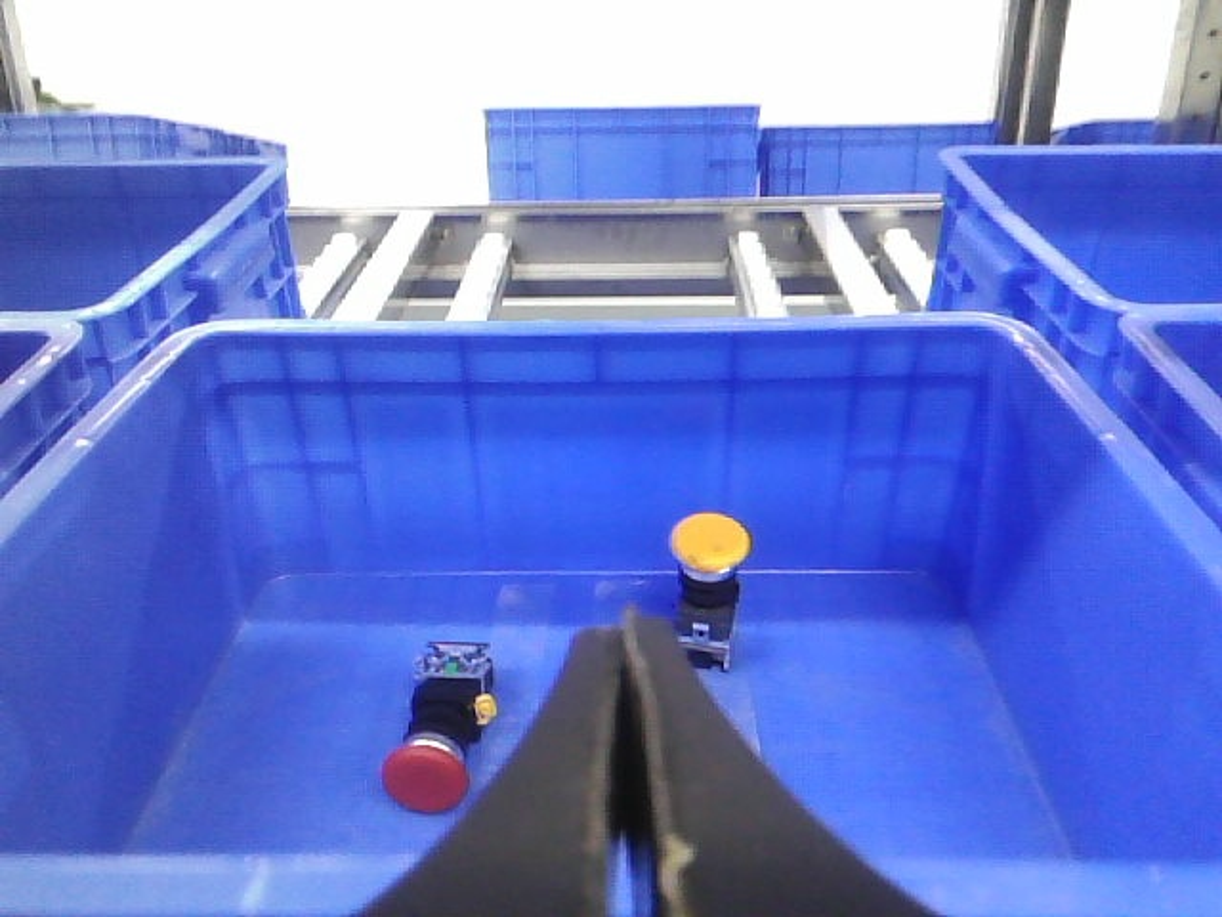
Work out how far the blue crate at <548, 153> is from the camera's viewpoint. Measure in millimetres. 1458 millimetres
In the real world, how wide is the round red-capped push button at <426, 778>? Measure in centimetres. 3.8 centimetres
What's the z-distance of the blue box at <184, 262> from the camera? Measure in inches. 22.8 inches
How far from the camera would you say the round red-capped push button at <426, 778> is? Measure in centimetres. 41.9 centimetres
